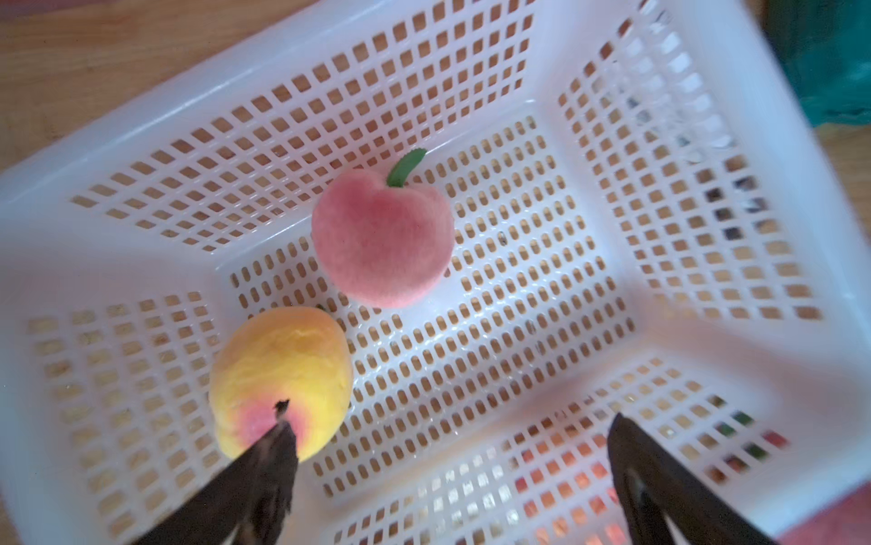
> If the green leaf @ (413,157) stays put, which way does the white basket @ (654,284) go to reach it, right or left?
left
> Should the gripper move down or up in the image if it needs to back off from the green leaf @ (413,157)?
down
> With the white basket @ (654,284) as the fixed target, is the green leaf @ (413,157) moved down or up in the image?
down
